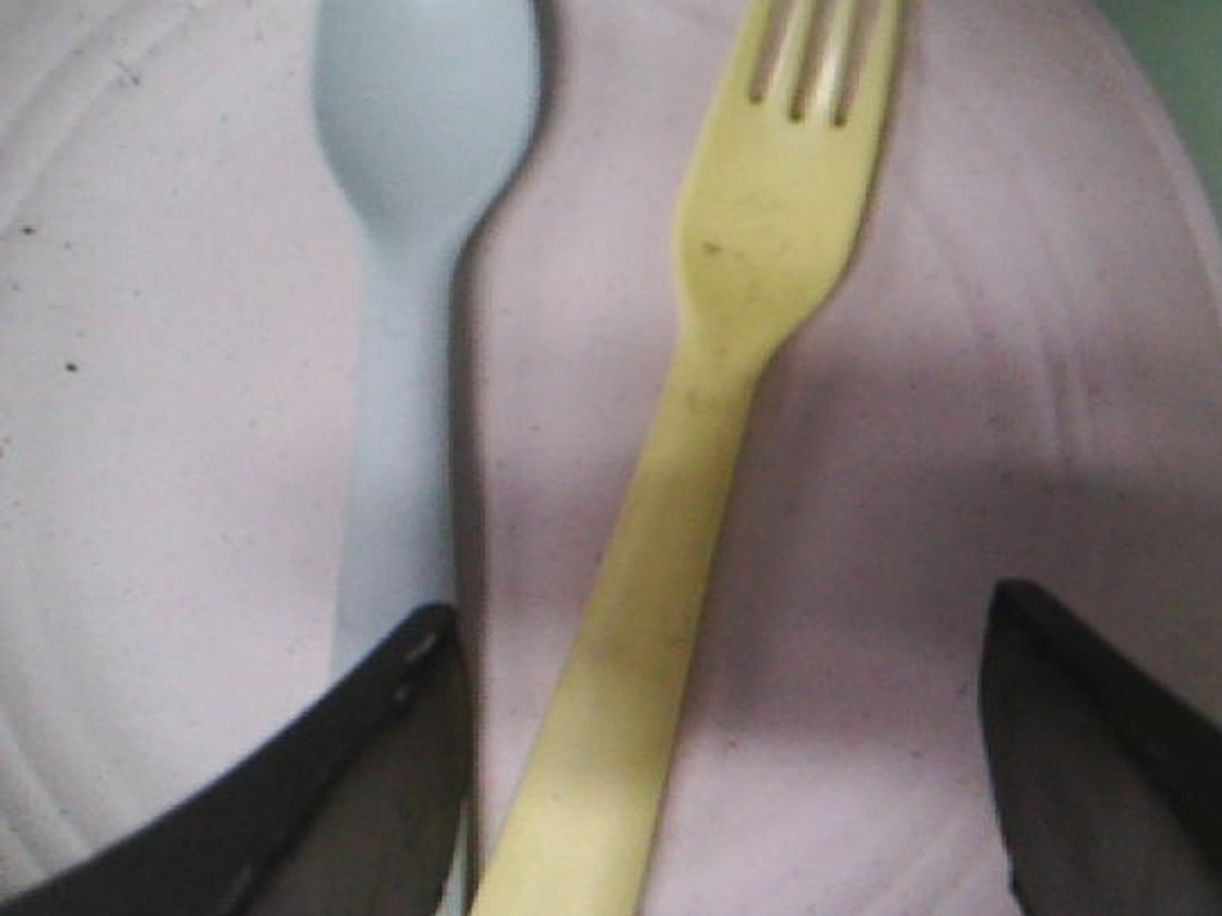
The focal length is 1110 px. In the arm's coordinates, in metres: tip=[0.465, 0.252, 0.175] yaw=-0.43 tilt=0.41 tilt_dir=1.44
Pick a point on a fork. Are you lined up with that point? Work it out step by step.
Fork: at (778, 184)
Going straight down, the gripper lands at: (782, 606)
Offset right in the image ≈ 0.002 m
Offset up in the image ≈ 0.059 m
Image right, in the arm's axes = (cos(yaw), sin(yaw)) = (cos(-0.43), sin(-0.43)) = (0.909, -0.417)
Image up, in the arm's axes = (-sin(yaw), cos(yaw)) = (0.417, 0.909)
Move = offset right × image right + offset up × image up = 0.002 × (0.909, -0.417) + 0.059 × (0.417, 0.909) = (0.026, 0.053) m
New position = tip + move = (0.465, 0.252) + (0.026, 0.053) = (0.491, 0.305) m
Distance to move = √(0.026² + 0.053²) = 0.059 m
Lined up (within 0.02 m)? 0.059 ≥ 0.02, so no
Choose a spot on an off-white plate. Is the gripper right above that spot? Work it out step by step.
Off-white plate: at (1021, 393)
Going straight down, the gripper lands at: (782, 606)
Offset right in the image ≈ 0.034 m
Offset up in the image ≈ 0.030 m
Image right, in the arm's axes = (cos(yaw), sin(yaw)) = (cos(-0.43), sin(-0.43)) = (0.909, -0.417)
Image up, in the arm's axes = (-sin(yaw), cos(yaw)) = (0.417, 0.909)
Move = offset right × image right + offset up × image up = 0.034 × (0.909, -0.417) + 0.030 × (0.417, 0.909) = (0.043, 0.013) m
New position = tip + move = (0.465, 0.252) + (0.043, 0.013) = (0.508, 0.265) m
Distance to move = √(0.043² + 0.013²) = 0.045 m
Lined up (within 0.02 m)? 0.045 ≥ 0.02, so no
